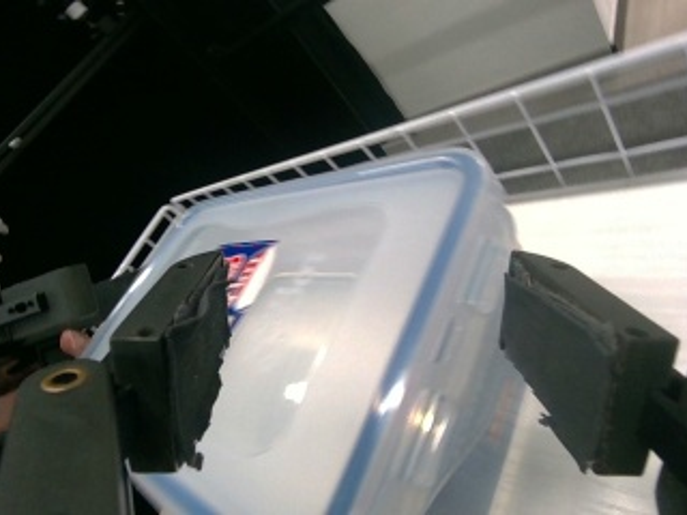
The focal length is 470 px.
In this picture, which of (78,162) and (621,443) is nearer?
(621,443)

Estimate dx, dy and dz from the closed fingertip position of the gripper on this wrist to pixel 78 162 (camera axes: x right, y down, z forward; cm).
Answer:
(-62.2, -22.9, 94.5)

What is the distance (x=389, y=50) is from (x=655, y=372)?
63.97 inches

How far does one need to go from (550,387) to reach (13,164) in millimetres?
1189

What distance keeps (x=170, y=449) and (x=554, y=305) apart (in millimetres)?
71

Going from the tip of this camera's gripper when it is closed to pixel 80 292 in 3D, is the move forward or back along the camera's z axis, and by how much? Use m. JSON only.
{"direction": "forward", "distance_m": 0.093}

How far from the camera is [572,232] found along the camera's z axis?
1.254 feet

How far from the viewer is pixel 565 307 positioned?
0.083 metres

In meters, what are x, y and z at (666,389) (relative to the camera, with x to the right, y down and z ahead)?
(0.048, 0.020, 0.071)

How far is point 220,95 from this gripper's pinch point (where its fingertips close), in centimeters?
127.7

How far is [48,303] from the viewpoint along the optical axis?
202 millimetres

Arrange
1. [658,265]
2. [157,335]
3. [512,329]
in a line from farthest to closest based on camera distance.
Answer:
1. [658,265]
2. [512,329]
3. [157,335]

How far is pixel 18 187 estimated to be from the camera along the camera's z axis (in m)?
0.991

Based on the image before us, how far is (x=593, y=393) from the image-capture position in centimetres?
7.5

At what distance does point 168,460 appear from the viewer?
7.5 cm

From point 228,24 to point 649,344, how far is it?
1359 millimetres

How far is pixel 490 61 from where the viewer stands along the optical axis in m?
1.479

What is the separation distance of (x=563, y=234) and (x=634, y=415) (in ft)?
1.126

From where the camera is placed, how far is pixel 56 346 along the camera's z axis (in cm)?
25.8

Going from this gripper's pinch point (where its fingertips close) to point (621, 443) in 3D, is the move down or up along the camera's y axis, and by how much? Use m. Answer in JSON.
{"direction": "down", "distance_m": 0.023}

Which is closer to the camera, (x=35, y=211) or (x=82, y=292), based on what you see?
(x=82, y=292)

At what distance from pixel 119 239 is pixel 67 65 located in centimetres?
41.2

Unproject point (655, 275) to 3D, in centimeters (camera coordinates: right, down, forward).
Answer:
(21.8, 1.3, 33.3)

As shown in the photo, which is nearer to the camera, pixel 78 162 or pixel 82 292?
pixel 82 292

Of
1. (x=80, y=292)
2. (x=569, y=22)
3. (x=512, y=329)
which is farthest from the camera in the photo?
(x=569, y=22)

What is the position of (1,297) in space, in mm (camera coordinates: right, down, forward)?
(-154, 18, 203)

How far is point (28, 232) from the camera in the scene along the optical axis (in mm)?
1013
